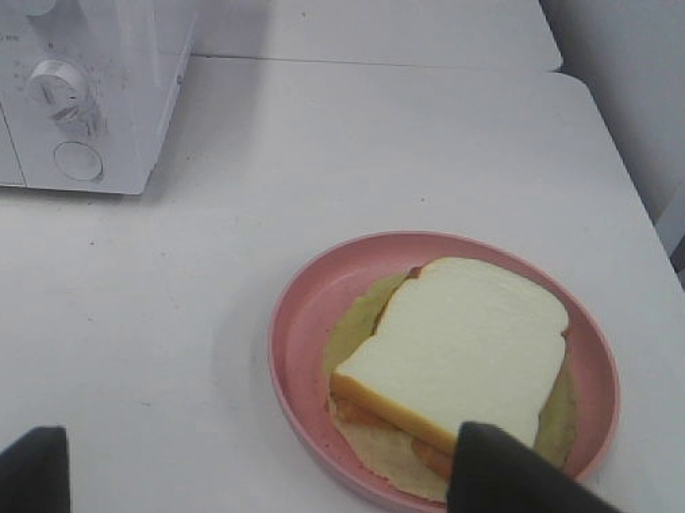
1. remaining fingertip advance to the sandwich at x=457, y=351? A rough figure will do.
about 25cm
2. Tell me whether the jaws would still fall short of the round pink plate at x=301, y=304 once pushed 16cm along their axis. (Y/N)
Y
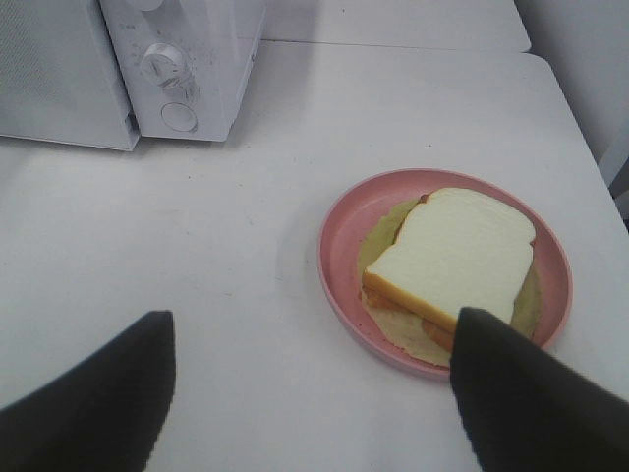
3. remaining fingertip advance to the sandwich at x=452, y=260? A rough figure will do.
about 24cm
